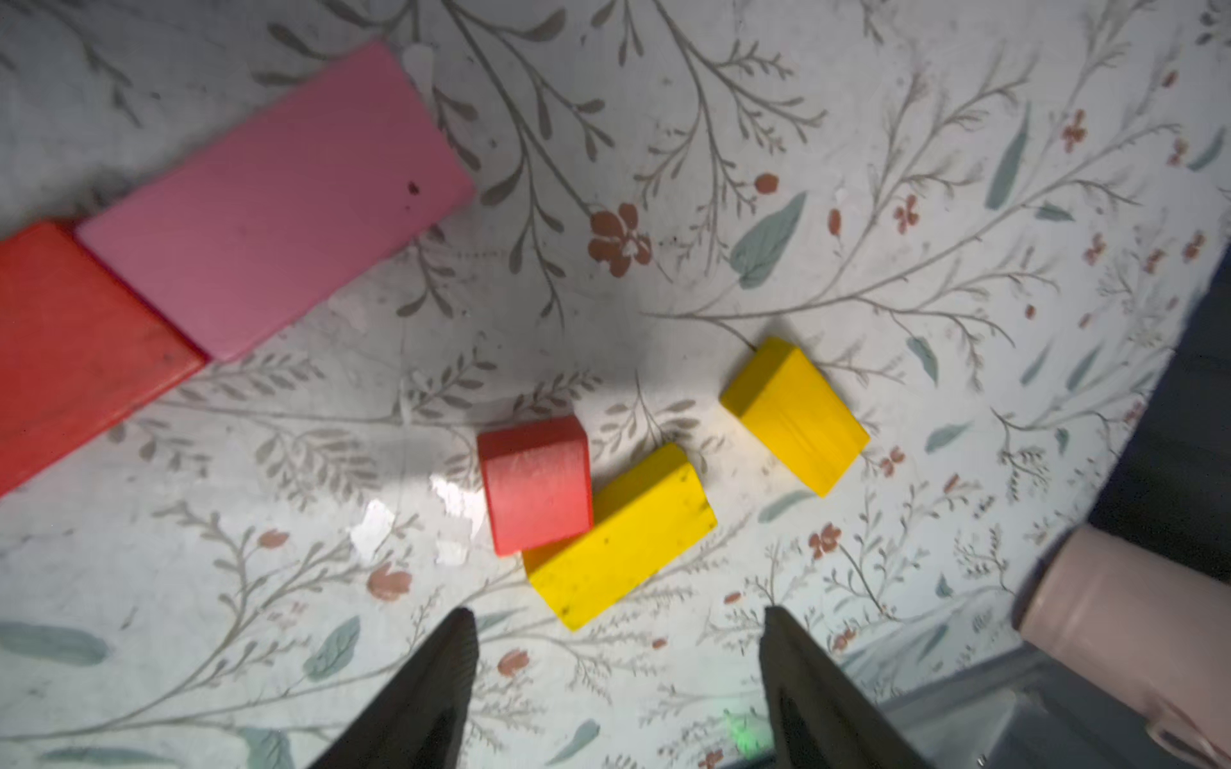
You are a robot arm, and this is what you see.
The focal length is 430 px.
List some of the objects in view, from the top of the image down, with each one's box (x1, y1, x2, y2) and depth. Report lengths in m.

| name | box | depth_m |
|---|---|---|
| pink block | [76, 42, 473, 361] | 0.079 |
| yellow block | [720, 337, 869, 496] | 0.141 |
| red block | [477, 416, 592, 556] | 0.117 |
| yellow block | [522, 444, 716, 631] | 0.137 |

